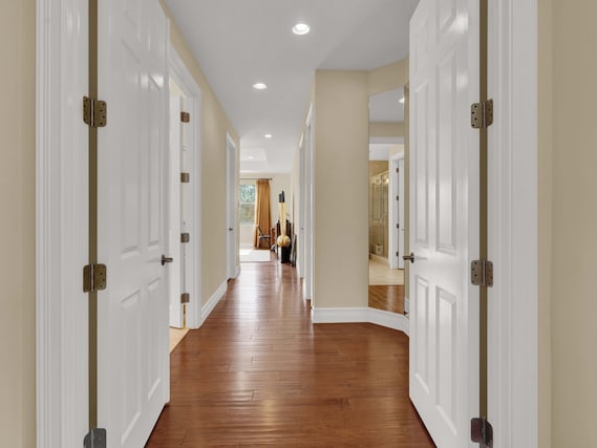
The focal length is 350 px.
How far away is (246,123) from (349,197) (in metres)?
2.71

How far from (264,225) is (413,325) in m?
9.74

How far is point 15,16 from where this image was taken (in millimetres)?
928

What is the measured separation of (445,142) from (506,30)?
466mm

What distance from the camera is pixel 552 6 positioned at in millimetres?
1110

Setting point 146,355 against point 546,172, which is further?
point 146,355

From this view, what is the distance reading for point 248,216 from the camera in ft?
39.0

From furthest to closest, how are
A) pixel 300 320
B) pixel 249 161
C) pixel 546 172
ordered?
1. pixel 249 161
2. pixel 300 320
3. pixel 546 172

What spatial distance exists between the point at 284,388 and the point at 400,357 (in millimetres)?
988

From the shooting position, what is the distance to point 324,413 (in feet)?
6.04

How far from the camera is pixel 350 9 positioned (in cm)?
244

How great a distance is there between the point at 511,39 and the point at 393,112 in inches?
99.4

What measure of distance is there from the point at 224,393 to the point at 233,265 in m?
3.98

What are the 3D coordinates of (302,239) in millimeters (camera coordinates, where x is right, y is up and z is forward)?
(61, -248, 5443)

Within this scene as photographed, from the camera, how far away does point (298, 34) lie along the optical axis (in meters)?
2.74

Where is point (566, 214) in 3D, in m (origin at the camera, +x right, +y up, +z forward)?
(0.82, 0.03, 1.08)

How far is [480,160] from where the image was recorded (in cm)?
123

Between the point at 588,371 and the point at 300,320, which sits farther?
the point at 300,320

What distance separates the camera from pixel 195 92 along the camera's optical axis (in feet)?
10.5

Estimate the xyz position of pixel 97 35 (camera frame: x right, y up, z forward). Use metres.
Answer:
(-0.68, 0.64, 1.15)

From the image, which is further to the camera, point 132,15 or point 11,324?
point 132,15

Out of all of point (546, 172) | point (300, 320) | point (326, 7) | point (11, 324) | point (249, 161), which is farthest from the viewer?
point (249, 161)

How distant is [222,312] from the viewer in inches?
151
